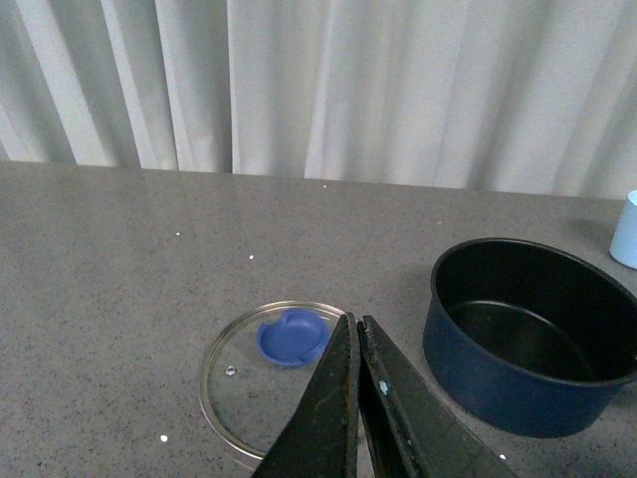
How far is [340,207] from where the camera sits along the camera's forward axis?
62.4 centimetres

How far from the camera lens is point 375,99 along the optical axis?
630 millimetres

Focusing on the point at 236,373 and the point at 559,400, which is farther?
the point at 236,373

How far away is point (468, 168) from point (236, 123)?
0.392 meters

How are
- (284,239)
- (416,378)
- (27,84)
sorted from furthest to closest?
(27,84) > (284,239) > (416,378)

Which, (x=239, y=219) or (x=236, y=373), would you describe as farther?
(x=239, y=219)

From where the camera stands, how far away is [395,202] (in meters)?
0.638

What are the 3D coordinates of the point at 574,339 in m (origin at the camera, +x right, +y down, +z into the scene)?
(0.253, 0.093, 0.388)

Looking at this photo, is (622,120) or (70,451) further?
(622,120)

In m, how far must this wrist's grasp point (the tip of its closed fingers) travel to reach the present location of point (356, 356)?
0.021

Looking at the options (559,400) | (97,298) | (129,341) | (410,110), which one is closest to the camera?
(559,400)

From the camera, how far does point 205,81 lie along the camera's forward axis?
0.625 metres

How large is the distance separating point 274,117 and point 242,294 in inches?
12.85

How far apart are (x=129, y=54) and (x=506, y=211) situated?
0.620 m

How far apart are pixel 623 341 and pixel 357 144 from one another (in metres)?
0.466

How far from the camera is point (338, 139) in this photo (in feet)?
2.142

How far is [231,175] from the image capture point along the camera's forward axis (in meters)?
0.723

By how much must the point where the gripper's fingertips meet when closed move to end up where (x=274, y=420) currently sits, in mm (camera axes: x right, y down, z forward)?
(-44, 121, 219)

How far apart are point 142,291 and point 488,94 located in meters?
0.554

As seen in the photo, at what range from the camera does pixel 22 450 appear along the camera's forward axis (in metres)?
0.298

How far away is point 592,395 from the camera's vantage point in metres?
0.271

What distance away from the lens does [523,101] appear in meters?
0.599

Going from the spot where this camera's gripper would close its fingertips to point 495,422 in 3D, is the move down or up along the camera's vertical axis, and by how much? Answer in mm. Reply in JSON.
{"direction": "down", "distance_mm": 122}

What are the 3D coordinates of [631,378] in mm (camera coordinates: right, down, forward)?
(212, 91, 267)

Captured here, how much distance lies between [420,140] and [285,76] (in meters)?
0.238

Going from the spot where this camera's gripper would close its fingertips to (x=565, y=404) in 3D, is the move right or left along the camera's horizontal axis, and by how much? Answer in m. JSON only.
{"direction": "right", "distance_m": 0.167}

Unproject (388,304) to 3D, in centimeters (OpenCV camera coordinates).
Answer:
(7.8, 6.6, 44.0)
